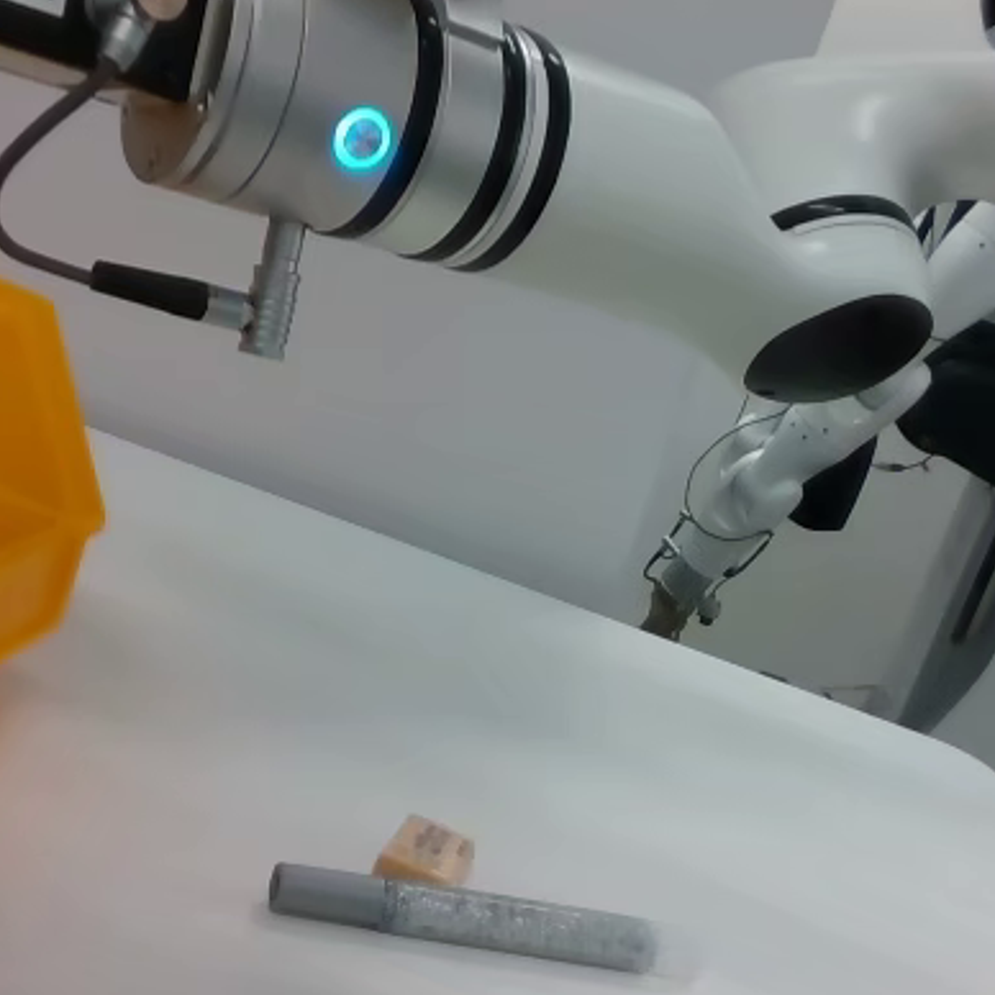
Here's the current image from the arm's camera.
> Find the true width of the eraser seen at (426, 852). In cm, please. A rough figure will do. Answer in JSON.
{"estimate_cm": 3}
> distance camera the eraser seen at (426, 852)
In cm, please. A rough figure will do. Answer in JSON.
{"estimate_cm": 44}
> Please report the distance between the lens and the trash can seen at (24, 447). In cm, please. A rough figure will do. Answer in JSON.
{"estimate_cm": 48}
> how far is the trash can seen at (24, 447) from the eraser seen at (426, 852) in real life
In cm, please. A rough figure will do. Answer in JSON.
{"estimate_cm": 17}
